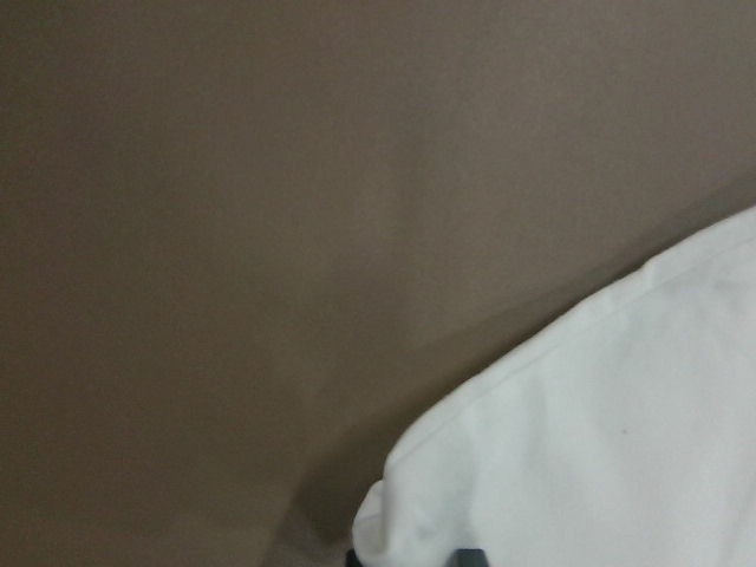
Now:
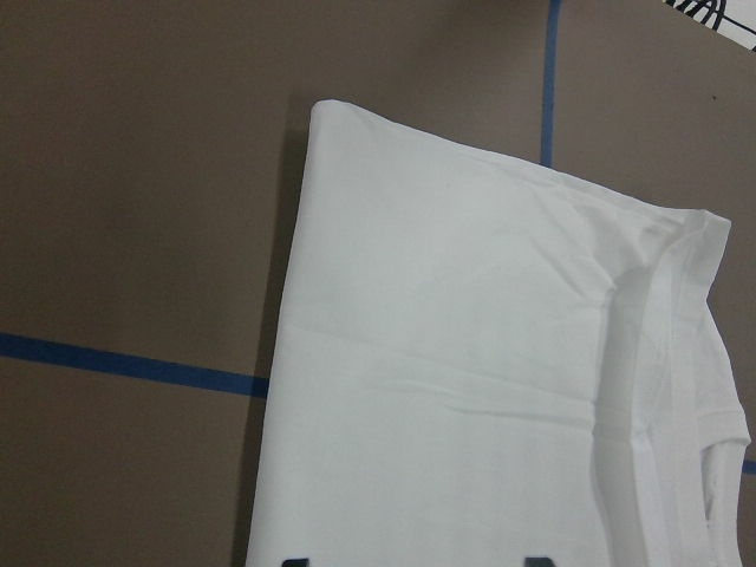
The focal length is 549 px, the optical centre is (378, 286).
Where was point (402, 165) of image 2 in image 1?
out of view
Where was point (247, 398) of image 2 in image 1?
out of view
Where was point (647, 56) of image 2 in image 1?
out of view
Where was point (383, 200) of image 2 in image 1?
out of view
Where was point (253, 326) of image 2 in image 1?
out of view
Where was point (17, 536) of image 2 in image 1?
out of view
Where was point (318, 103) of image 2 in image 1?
out of view
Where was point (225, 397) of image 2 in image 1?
out of view
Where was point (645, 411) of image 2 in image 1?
out of view
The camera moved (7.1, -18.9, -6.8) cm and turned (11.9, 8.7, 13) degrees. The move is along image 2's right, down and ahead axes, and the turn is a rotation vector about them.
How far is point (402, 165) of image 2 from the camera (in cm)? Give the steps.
Match in image 1: out of view, so can't triangulate
Depth: about 34.6 cm
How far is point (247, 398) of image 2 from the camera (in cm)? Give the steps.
Match in image 1: out of view, so can't triangulate
Depth: about 27.7 cm
